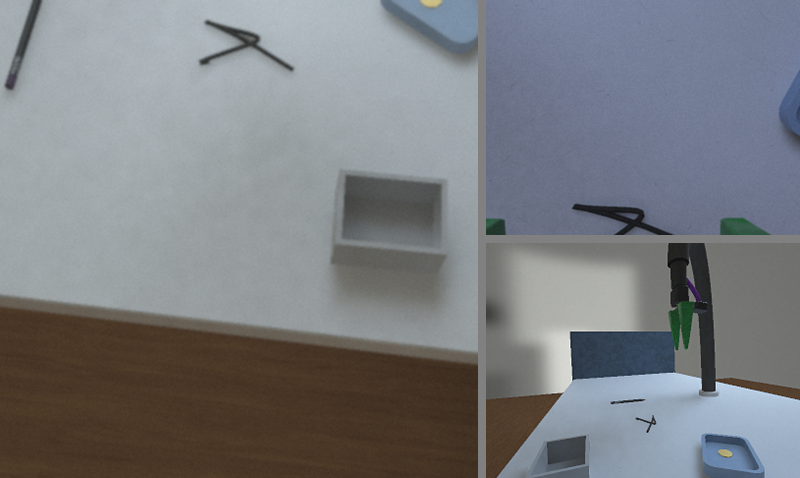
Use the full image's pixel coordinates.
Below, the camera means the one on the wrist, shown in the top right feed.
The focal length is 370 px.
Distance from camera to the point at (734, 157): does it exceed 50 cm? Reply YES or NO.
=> NO.
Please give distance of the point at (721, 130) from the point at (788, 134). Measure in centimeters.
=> 5.9 cm.
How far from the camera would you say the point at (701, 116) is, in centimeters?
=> 32.0 cm.
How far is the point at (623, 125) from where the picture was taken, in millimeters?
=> 321 mm.
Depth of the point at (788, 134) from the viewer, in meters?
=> 0.322 m.
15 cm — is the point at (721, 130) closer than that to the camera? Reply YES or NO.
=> NO.
